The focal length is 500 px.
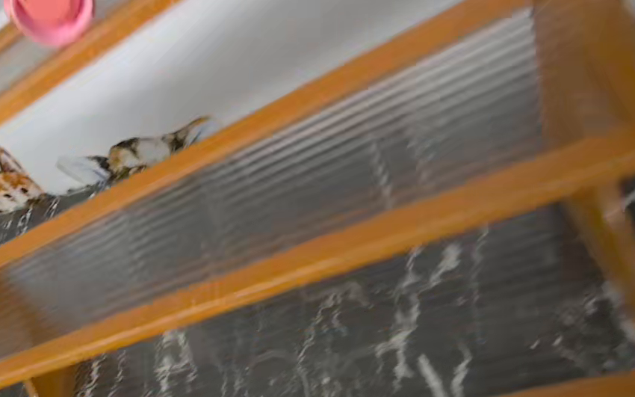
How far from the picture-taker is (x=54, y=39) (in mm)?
217

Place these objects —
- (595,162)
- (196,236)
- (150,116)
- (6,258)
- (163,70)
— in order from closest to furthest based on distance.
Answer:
1. (595,162)
2. (196,236)
3. (6,258)
4. (163,70)
5. (150,116)

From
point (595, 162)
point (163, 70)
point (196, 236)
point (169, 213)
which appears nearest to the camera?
point (595, 162)

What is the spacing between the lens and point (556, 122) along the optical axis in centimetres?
27.1

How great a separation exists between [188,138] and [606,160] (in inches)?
20.32

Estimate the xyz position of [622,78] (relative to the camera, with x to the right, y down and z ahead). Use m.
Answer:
(0.121, -0.043, 0.263)

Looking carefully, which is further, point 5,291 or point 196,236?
point 5,291

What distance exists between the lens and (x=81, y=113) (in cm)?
65.2

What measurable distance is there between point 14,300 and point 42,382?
125 millimetres

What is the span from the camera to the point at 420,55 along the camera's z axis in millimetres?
339

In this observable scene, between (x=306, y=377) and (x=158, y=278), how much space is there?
157 mm

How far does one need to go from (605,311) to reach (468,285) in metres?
0.079

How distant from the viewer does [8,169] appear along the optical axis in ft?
2.463

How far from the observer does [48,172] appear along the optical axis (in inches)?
29.35

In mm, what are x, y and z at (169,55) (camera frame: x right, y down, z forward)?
(-173, -153, 581)

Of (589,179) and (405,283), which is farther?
(405,283)

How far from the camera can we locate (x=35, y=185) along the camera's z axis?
0.772 meters

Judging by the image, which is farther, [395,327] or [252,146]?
[395,327]

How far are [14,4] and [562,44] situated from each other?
0.261 metres

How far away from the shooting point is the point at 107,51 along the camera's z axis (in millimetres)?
214

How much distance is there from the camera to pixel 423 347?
0.387 m

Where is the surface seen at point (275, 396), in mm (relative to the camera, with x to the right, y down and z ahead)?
(-35, 151, 401)
